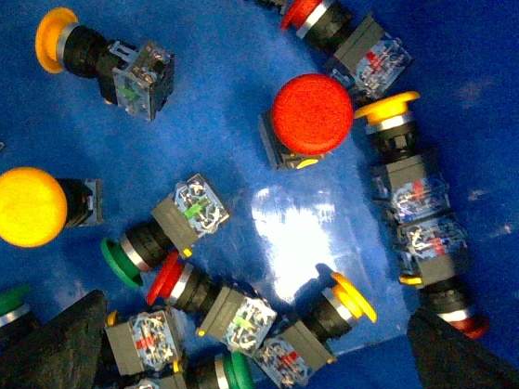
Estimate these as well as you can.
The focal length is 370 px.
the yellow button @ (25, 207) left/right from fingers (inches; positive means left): 4.0
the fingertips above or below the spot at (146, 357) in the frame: above
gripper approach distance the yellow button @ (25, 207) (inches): 3.1
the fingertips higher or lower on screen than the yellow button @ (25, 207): lower
